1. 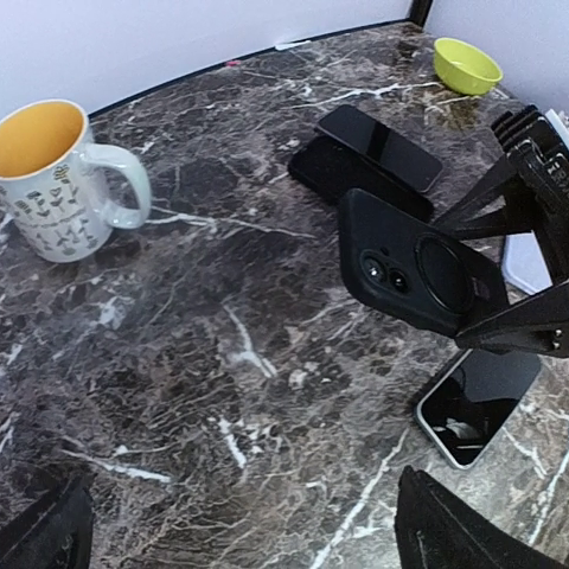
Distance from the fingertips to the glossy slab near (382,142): 424 millimetres.
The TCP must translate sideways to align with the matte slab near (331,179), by 91 millimetres to the right.
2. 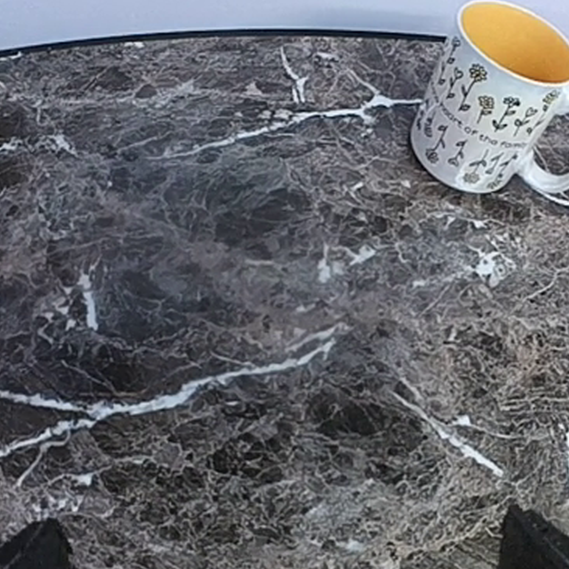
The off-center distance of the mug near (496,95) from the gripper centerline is 130 millimetres to the right.
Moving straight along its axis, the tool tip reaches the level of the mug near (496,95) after 245 millimetres.
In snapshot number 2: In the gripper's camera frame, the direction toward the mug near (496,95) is up.
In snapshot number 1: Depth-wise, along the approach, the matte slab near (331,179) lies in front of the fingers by 340 millimetres.
